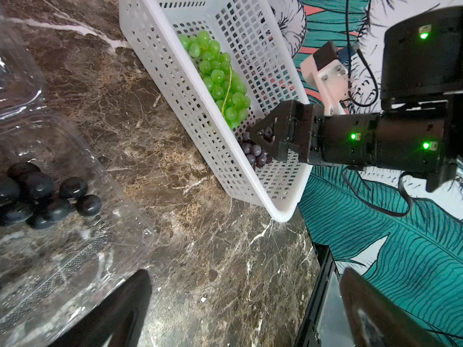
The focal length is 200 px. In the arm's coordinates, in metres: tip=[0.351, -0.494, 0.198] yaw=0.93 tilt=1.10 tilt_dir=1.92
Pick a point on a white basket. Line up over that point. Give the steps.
White basket: at (239, 22)
Spot straight below the gripper: (121, 262)
Gap right in the image ≈ 0.101 m
Gap up in the image ≈ 0.388 m
Image right, in the arm's axes = (cos(yaw), sin(yaw)) = (cos(0.93), sin(0.93)) = (0.598, 0.802)
Image up, in the arm's axes = (-sin(yaw), cos(yaw)) = (-0.802, 0.598)
Move = gap right × image right + gap up × image up = 0.101 × (0.598, 0.802) + 0.388 × (-0.802, 0.598) = (-0.251, 0.313) m
New position = tip + move = (0.351, -0.494) + (-0.251, 0.313) = (0.100, -0.181) m
Length of the move = √((-0.251)² + 0.313²) = 0.401 m
Already lined up (within 0.02 m)? 0.401 ≥ 0.02, so no
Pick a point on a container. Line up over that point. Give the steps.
Container: at (62, 265)
Spot straight below the gripper: (121, 262)
Gap right in the image ≈ -0.049 m
Gap up in the image ≈ 0.000 m
Image right, in the arm's axes = (cos(yaw), sin(yaw)) = (cos(0.93), sin(0.93)) = (0.598, 0.802)
Image up, in the arm's axes = (-sin(yaw), cos(yaw)) = (-0.802, 0.598)
Move = gap right × image right + gap up × image up = -0.049 × (0.598, 0.802) + 0.000 × (-0.802, 0.598) = (-0.029, -0.039) m
New position = tip + move = (0.351, -0.494) + (-0.029, -0.039) = (0.322, -0.533) m
Length of the move = √((-0.029)² + (-0.039)²) = 0.049 m
Already lined up (within 0.02 m)? 0.049 ≥ 0.02, so no
